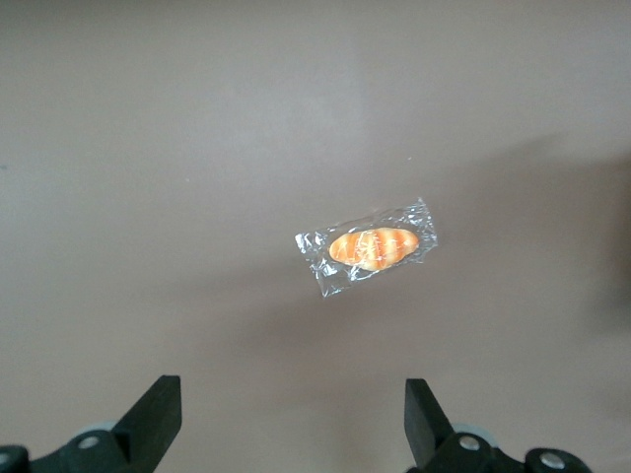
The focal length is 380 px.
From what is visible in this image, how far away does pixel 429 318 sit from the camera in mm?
615

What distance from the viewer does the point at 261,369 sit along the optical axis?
0.61 metres

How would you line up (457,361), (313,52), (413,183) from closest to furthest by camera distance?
(313,52) < (413,183) < (457,361)

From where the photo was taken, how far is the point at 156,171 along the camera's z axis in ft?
1.82

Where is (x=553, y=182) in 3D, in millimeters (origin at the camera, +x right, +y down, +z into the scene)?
(366, -92, 591)

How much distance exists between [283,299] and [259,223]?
4.85 inches

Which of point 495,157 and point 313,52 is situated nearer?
point 313,52

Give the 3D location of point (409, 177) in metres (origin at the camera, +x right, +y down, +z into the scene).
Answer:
(0.138, -0.097, 0.578)

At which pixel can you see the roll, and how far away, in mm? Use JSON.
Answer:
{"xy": [370, 249], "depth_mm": 581}

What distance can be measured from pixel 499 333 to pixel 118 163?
649mm

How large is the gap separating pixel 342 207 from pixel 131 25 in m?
0.39

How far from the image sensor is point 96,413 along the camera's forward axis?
610 mm

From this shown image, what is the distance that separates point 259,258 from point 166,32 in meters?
0.34

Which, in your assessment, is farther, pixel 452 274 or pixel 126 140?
pixel 452 274

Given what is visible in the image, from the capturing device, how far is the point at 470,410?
2.112 feet

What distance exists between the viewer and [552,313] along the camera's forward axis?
62.7 centimetres

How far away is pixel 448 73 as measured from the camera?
1.821ft

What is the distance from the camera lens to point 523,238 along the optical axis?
0.60 m
